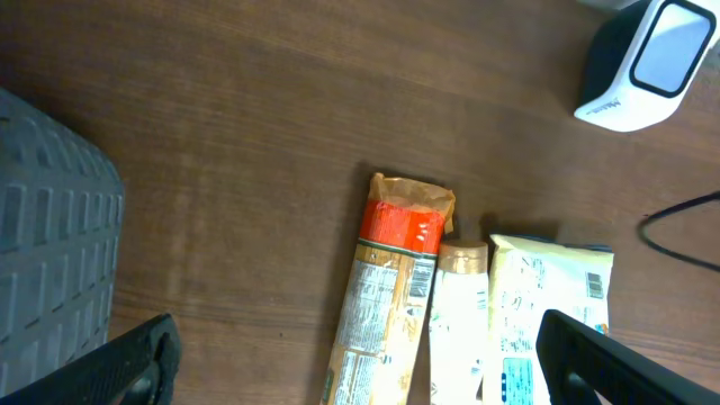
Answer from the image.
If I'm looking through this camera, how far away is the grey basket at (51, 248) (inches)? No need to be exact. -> Depth: 7 in.
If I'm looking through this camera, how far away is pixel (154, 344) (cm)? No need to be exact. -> Maybe 9 cm.
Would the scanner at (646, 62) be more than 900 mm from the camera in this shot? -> nope
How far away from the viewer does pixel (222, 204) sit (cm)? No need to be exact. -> Maybe 34 cm.
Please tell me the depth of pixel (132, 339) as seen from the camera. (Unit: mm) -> Somewhere near 81 mm.
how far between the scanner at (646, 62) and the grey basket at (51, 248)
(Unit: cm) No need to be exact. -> 51 cm
